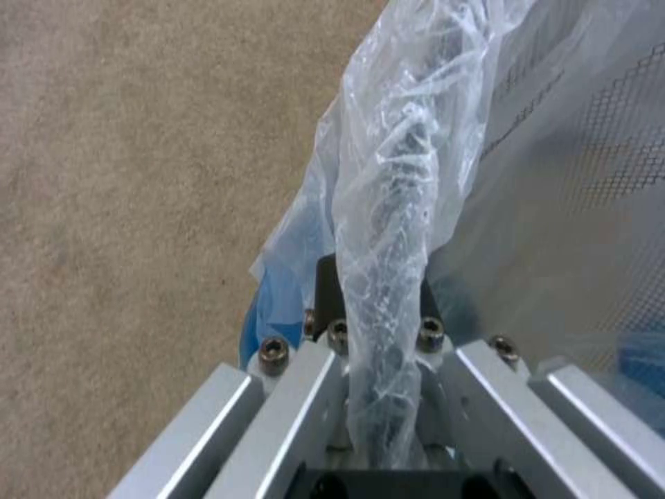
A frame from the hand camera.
Tell me if the spot at pixel (91, 208) is nearer to the camera than 0.6 m. Reply YES or NO. YES.
Tell me if the spot at pixel (449, 415) is nearer to the camera than 0.2 m. Reply YES or NO. YES.
Tell me if the spot at pixel (498, 217) is nearer to the camera than 0.13 m. Reply YES or NO. NO.
Tell me if the spot at pixel (245, 207) is nearer to the camera than 0.22 m. Reply YES or NO. NO.
Tell me if the spot at pixel (3, 104) is nearer to the camera than 0.26 m. Reply YES or NO. NO.
